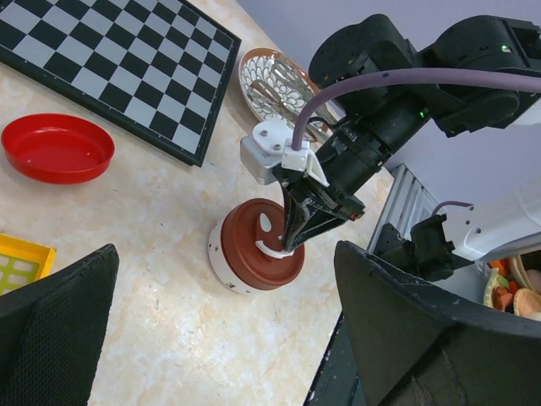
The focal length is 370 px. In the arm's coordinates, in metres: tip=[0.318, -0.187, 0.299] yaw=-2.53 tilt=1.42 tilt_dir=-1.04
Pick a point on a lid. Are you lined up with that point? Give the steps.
Lid: at (265, 272)
Spot straight below the gripper: (92, 346)
Gap right in the image ≈ 0.174 m
Gap up in the image ≈ 0.089 m
Image right, in the arm's axes = (cos(yaw), sin(yaw)) = (cos(-2.53), sin(-2.53)) = (-0.819, -0.574)
Image up, in the arm's axes = (-sin(yaw), cos(yaw)) = (0.574, -0.819)
Move = gap right × image right + gap up × image up = 0.174 × (-0.819, -0.574) + 0.089 × (0.574, -0.819) = (-0.091, -0.173) m
Target = tip + move = (0.318, -0.187) + (-0.091, -0.173) = (0.227, -0.360) m
Distance to move = √((-0.091)² + (-0.173)²) = 0.195 m
Lined up (within 0.02 m)? 0.195 ≥ 0.02, so no
